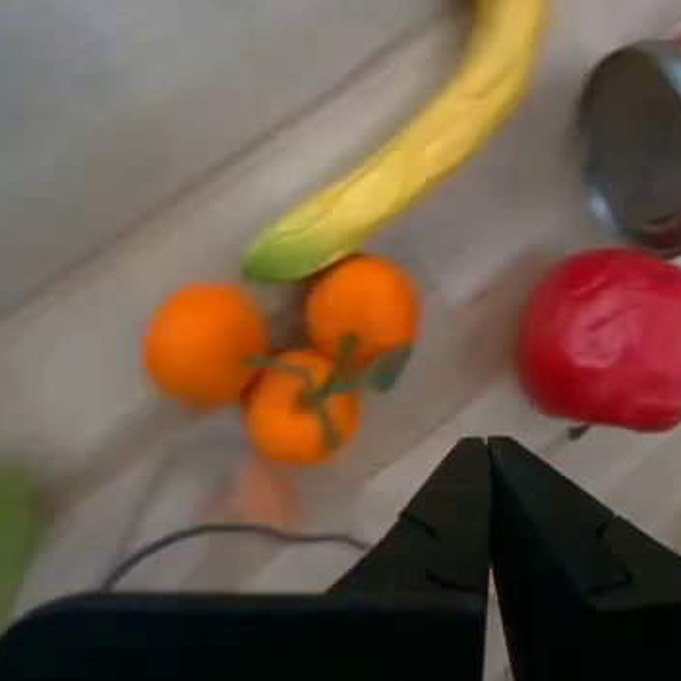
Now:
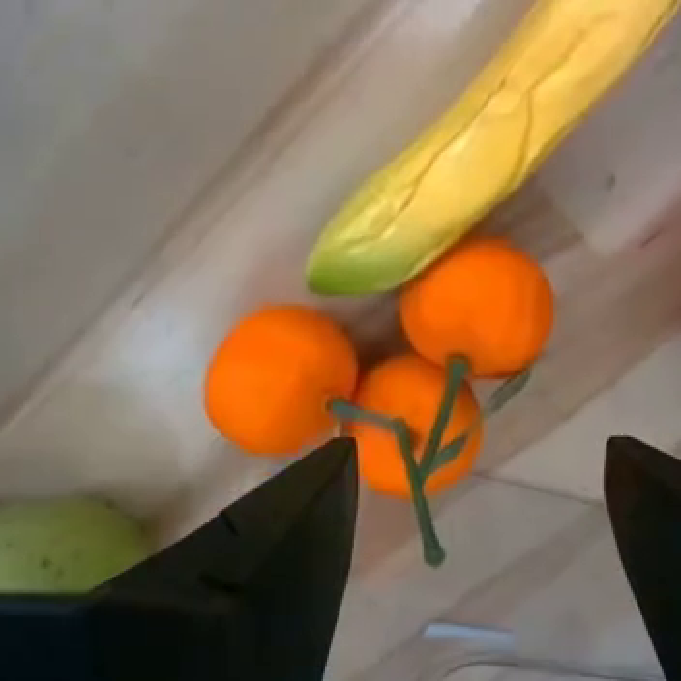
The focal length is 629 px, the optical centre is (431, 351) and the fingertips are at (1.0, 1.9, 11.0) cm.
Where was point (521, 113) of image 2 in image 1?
[406, 166]
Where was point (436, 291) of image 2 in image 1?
[338, 284]
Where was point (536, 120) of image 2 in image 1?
[414, 172]
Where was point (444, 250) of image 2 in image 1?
[346, 254]
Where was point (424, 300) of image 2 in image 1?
[329, 291]
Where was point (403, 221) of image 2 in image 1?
[322, 223]
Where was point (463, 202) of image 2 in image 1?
[366, 214]
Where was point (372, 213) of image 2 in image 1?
[301, 216]
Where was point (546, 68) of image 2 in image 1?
[422, 143]
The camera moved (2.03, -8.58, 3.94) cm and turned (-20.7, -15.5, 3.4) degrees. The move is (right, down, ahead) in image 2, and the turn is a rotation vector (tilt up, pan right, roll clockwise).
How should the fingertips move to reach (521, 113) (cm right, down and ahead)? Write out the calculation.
Same point in image 1: (406, 166)
Lens distortion: small
With the camera's turn undone = (406, 166) rotated by (20.7, 15.5, -3.4) degrees = (572, -139)
Parallax in y = -139 - 113 = -252 px
Pixels from centre = -139 - 351 = -490 px
Depth = (focal length × move down - pixels from centre × move ahead) / parallax = (629 × (-8.58) - (-490) × 3.94) / (-252) = (-5396.82 - (-1930.6)) / (-252) = -3466.22 / (-252) = 13.8 cm
Right of the camera = (x - centre x) × depth / focal length = (521 - 431) × 13.8 / 629 = 2.0 cm
Down from the camera = (y - centre y) × depth / focal length = (113 - 351) × 13.8 / 629 = -5.2 cm
From the fingertips = (right, down, depth) - fingertips = (2.0, -5.2, 13.8) - (1.0, 1.9, 11.0) = (1.0, -7.1, 2.8) cm
Is that point where the fingertips would close? no
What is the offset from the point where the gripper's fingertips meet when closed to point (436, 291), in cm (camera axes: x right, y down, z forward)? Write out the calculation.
Same point in image 1: (338, 284)
Lens distortion: small
With the camera's turn undone = (338, 284) rotated by (20.7, 15.5, -3.4) degrees = (499, 34)
Parallax in y = 34 - 291 = -257 px
Pixels from centre = 34 - 351 = -317 px
Depth = (focal length × move down - pixels from centre × move ahead) / parallax = (629 × (-8.58) - (-317) × 3.94) / (-257) = (-5396.82 - (-1248.98)) / (-257) = -4147.84 / (-257) = 16.1 cm
Right of the camera = (x - centre x) × depth / focal length = (436 - 431) × 16.1 / 629 = 0.1 cm
Down from the camera = (y - centre y) × depth / focal length = (291 - 351) × 16.1 / 629 = -1.5 cm
From the fingertips = (right, down, depth) - fingertips = (0.1, -1.5, 16.1) - (1.0, 1.9, 11.0) = (-0.9, -3.4, 5.1) cm
Is that point where the fingertips would close? no
